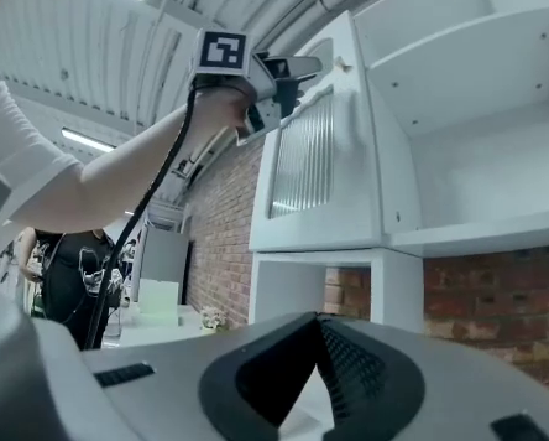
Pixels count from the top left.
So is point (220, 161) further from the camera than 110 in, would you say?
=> nope
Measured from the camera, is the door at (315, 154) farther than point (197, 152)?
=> nope
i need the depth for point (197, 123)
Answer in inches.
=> 9 in
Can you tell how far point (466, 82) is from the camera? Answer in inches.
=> 7 in
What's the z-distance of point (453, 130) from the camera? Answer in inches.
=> 12 in
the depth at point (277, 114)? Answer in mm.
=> 247 mm
